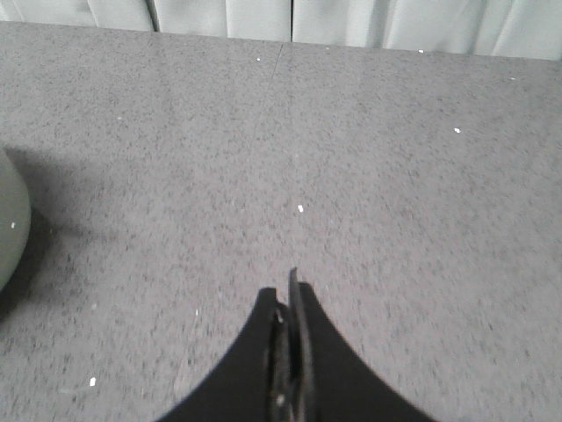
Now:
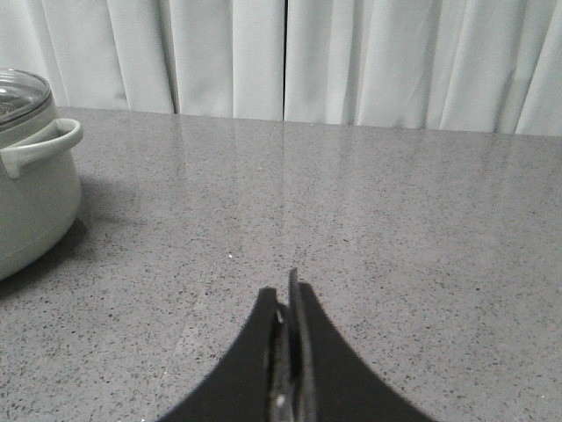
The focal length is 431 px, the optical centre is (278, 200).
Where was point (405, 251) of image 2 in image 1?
[439, 288]
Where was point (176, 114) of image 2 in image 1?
[155, 33]
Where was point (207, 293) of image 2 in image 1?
[190, 365]
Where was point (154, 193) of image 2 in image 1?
[128, 182]
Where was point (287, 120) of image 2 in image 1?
[296, 41]
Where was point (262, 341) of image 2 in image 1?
on the gripper
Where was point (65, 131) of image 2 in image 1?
out of view
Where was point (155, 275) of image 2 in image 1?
[127, 334]
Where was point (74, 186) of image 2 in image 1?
[13, 215]
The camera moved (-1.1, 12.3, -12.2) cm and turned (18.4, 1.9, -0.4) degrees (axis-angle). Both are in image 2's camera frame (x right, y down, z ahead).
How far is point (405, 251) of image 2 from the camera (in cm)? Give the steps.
Same point in image 1: (439, 288)
Lens distortion: small
Corrected for the turn = (439, 288) rotated by (-18.4, -1.9, 0.4) degrees = (441, 447)
Disparity in y = 447 - 251 = 196 px
Pixels from centre = 447 - 200 = 247 px
Depth = (focal length × move down - pixels from centre × move ahead) / disparity = (431 × 12.3 - 247 × (-12.2)) / 196 = (5301.3 - (-3013.4)) / 196 = 8314.7 / 196 = 42.4 cm
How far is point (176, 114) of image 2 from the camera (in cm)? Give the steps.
Same point in image 1: (155, 33)
Lens distortion: small
Corrected for the turn = (155, 33) rotated by (-18.4, -1.9, 0.4) degrees = (149, 177)
Disparity in y = 177 - 114 = 63 px
Pixels from centre = 177 - 200 = -23 px
Depth = (focal length × move down - pixels from centre × move ahead) / disparity = (431 × 12.3 - (-23) × (-12.2)) / 63 = (5301.3 - 280.6) / 63 = 5020.7 / 63 = 79.7 cm
